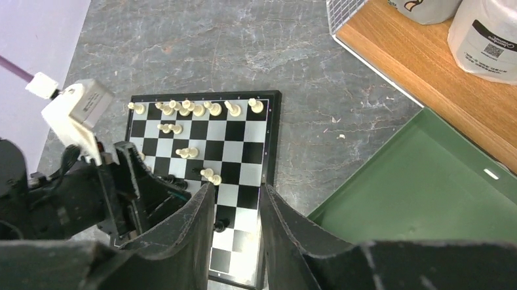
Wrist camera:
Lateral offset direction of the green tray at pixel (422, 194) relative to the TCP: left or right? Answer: Right.
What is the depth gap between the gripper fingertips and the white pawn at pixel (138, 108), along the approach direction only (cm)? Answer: 30.4 cm.
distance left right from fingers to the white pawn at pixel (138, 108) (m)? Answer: Left 0.176 m.
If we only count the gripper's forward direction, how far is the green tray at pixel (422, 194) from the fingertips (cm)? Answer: 9.5 cm.
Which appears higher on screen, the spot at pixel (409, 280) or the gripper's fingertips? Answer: The gripper's fingertips.
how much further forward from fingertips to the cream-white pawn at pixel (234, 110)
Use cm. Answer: 23.6 cm.
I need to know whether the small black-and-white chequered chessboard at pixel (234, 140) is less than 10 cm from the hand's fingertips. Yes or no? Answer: No.
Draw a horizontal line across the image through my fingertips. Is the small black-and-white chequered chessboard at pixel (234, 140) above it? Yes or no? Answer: Yes.
